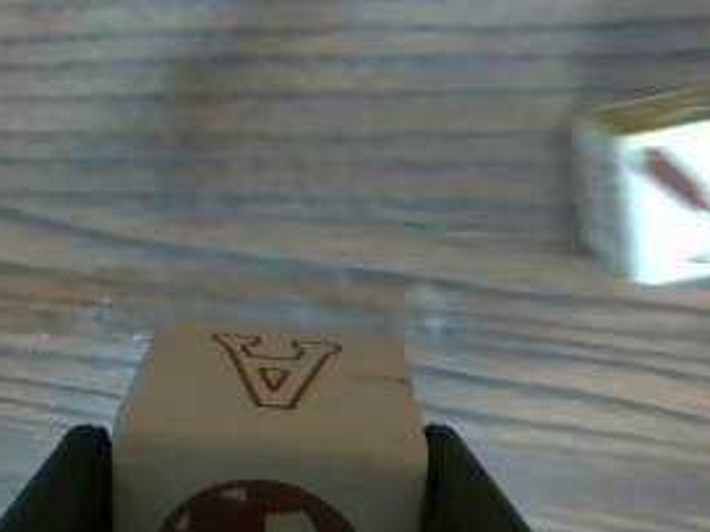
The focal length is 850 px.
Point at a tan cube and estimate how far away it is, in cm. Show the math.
Pixel: (270, 426)
Endpoints: (113, 484), (423, 488)
Span in the image = sqrt((423 - 113)**2 + (488 - 484)**2) = 310 px
Actual span ~ 3.0 cm
Distance = focal length * actual span / span in the image = 850 * 3.0 / 310 = 8.2 cm
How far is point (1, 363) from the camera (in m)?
0.207
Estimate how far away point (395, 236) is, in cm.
19.3
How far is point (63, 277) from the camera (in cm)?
20.0
